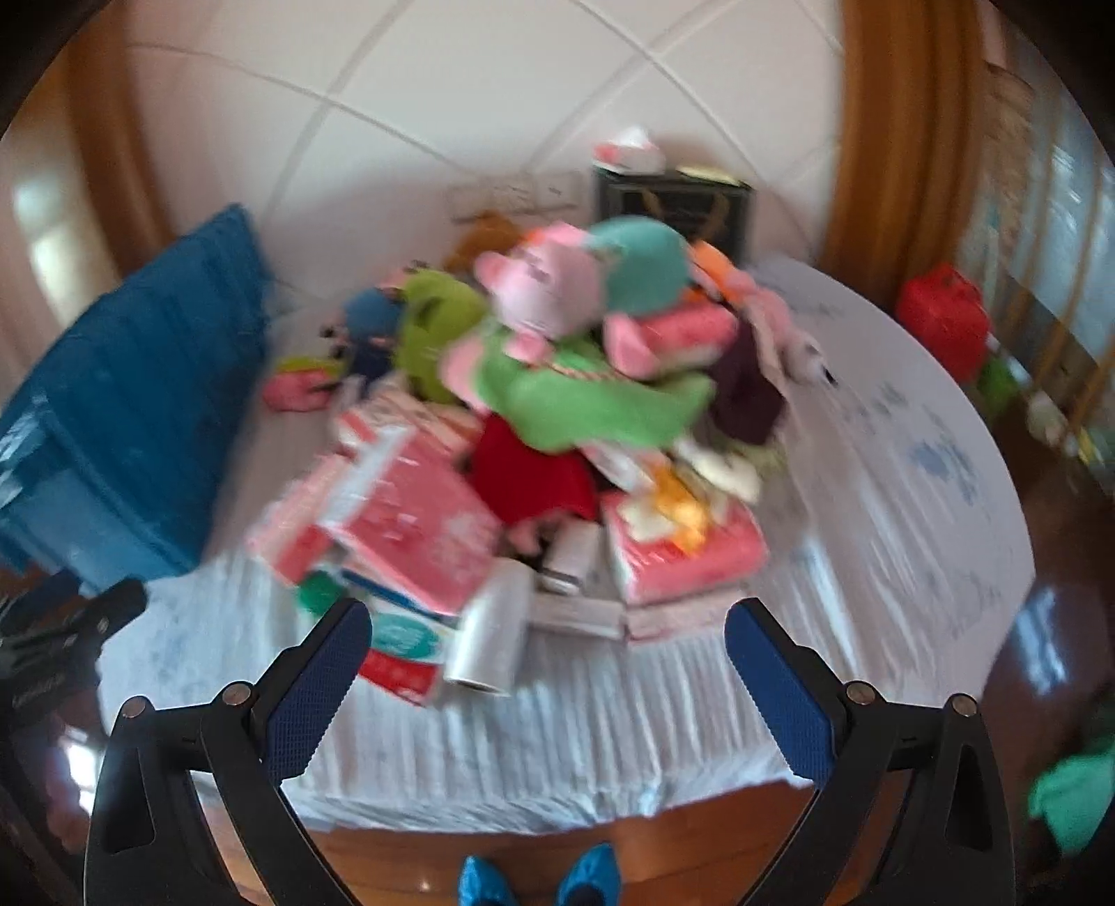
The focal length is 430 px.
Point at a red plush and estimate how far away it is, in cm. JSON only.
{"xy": [520, 482], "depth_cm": 33.6}
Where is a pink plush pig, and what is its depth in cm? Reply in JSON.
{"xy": [548, 288], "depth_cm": 26.6}
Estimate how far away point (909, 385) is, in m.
0.48
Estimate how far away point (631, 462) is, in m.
0.33
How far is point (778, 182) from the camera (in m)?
0.71
